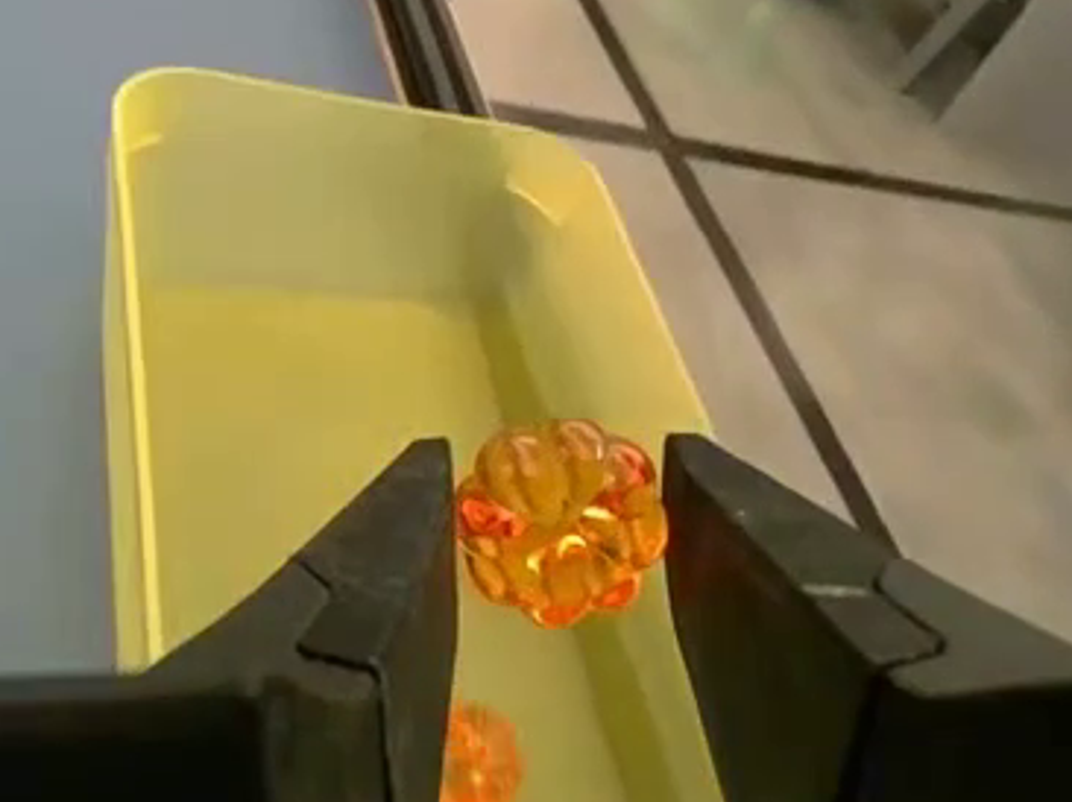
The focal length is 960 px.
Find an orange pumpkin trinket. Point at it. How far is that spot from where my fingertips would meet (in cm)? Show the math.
Where the fingertips would meet: pixel (550, 497), depth ≈ 10.9 cm
Orange pumpkin trinket: pixel (557, 522), depth ≈ 10.6 cm
Ahead = object depth - fingertip depth = 10.6 - 10.9 = -0.3 cm
Right of the fingertips ≈ 0.1 cm
Down from the fingertips ≈ 0.2 cm
Total distance = √(ahead² + right² + down²) = √((-0.3)² + 0.1² + 0.2²) = 0.4 cm
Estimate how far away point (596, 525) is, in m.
0.10
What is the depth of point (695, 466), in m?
0.10
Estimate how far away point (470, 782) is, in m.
0.20
